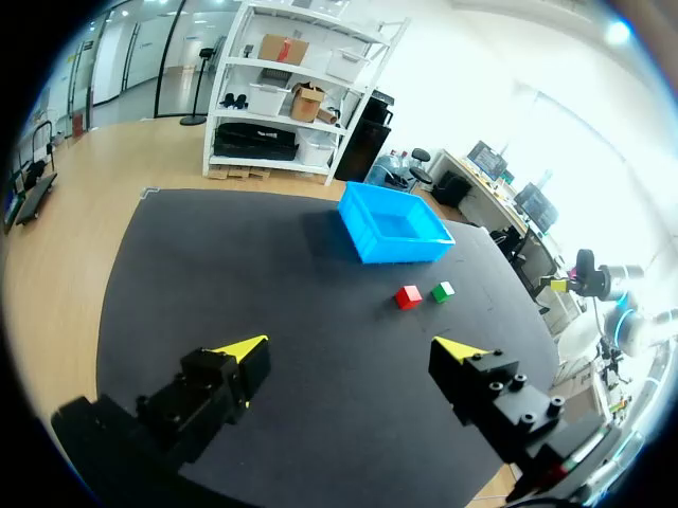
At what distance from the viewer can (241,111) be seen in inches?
45.04

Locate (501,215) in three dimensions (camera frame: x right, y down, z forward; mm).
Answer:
(1965, -565, 2350)

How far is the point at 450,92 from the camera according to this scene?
1838 millimetres

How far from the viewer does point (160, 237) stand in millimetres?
257

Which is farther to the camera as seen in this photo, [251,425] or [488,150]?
[488,150]

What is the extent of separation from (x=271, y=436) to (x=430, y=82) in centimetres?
277.0

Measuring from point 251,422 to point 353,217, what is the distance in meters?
0.377

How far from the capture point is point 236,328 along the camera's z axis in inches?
9.45

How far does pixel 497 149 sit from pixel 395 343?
365.3 centimetres

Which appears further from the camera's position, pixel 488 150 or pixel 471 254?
pixel 488 150

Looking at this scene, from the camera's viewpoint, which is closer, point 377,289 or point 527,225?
point 377,289

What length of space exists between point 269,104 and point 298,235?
1359 millimetres

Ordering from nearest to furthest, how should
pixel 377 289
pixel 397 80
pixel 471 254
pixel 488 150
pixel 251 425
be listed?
pixel 251 425, pixel 377 289, pixel 471 254, pixel 397 80, pixel 488 150

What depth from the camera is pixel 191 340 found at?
0.656ft

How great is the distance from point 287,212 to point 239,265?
0.526 feet

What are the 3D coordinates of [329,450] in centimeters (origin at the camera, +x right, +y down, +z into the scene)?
(-2.1, 21.6, 18.2)

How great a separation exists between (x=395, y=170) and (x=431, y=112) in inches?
34.68

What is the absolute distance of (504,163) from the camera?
7.131 feet

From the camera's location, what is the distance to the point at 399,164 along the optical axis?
220.9 cm

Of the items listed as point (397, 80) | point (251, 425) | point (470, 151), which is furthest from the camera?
point (470, 151)

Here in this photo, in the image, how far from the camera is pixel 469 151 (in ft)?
8.387

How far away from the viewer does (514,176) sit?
2393mm

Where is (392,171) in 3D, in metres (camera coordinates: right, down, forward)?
(0.451, -0.906, 2.165)
